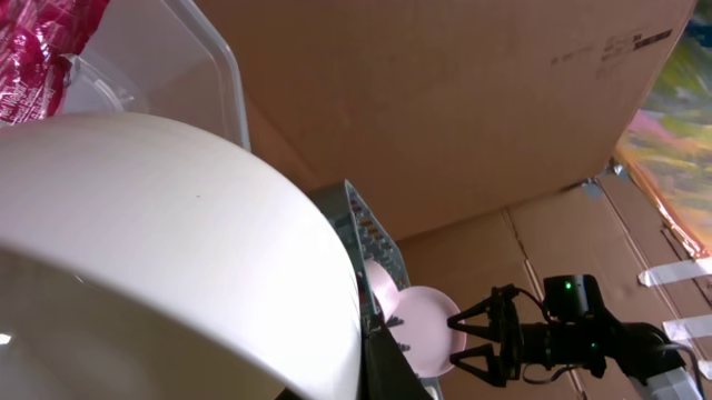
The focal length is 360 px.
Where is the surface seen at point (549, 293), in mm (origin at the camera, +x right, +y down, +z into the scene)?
(296, 143, 554)

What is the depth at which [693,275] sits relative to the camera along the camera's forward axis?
3.497ft

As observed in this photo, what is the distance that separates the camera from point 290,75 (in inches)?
23.56

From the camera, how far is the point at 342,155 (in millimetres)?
807

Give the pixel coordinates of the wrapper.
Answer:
(40, 56)

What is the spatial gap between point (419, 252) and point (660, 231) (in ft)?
2.48

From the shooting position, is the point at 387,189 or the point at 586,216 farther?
the point at 586,216

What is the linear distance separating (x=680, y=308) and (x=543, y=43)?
941mm

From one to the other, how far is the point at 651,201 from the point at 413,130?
0.93 meters

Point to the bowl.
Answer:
[167, 245]

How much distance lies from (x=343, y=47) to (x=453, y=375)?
3.084 ft

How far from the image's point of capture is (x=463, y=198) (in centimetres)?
110.4

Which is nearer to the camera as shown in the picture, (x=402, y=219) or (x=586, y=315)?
(x=586, y=315)

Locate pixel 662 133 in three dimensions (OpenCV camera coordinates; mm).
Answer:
(1092, -241, 1278)

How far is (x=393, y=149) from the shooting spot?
823mm

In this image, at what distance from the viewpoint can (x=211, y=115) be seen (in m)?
0.29

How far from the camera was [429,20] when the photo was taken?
1.844 ft

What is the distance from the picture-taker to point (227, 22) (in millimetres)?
505

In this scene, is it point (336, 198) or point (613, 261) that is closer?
point (336, 198)
